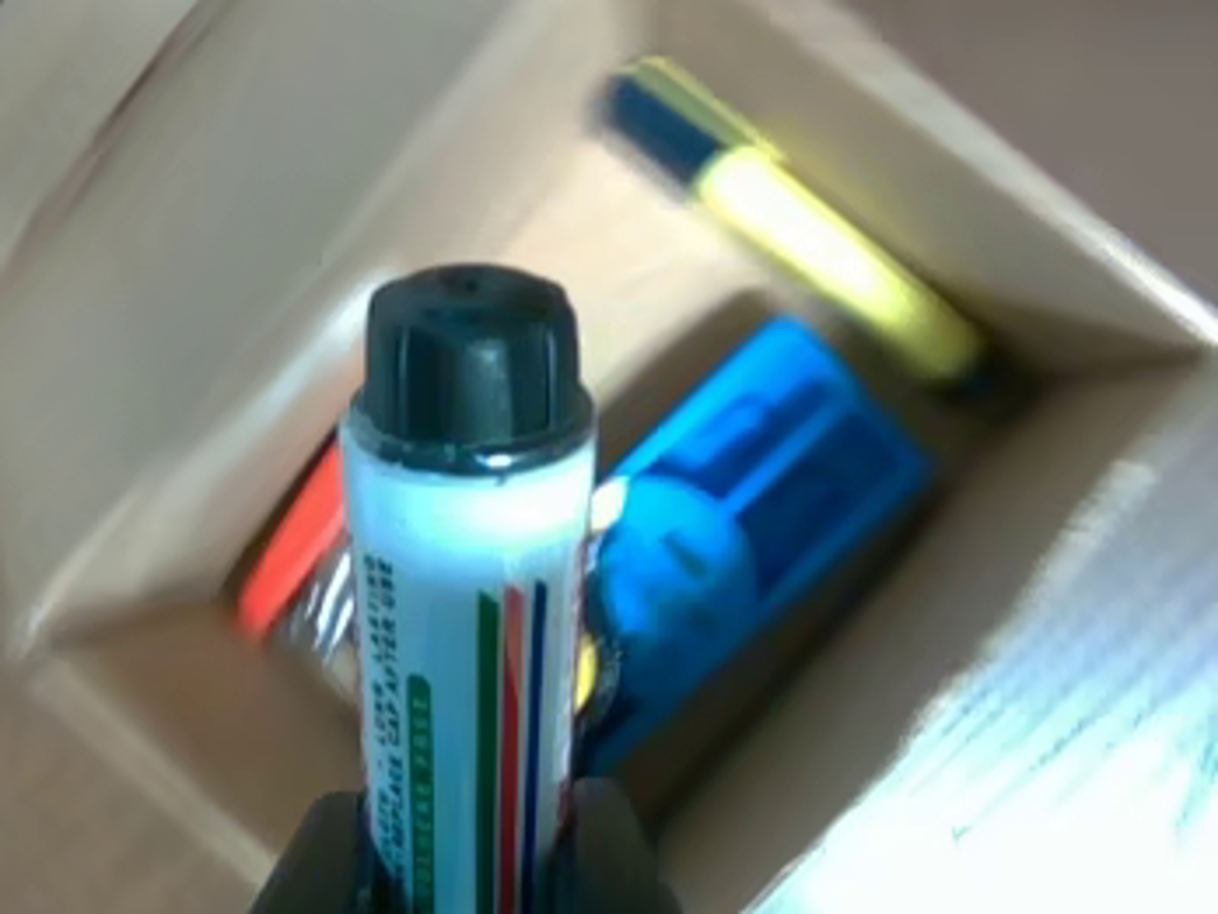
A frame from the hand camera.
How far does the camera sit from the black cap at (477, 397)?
Roughly 6.2 cm from the viewpoint.
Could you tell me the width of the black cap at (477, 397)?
About 1.2 cm, judging by the image.
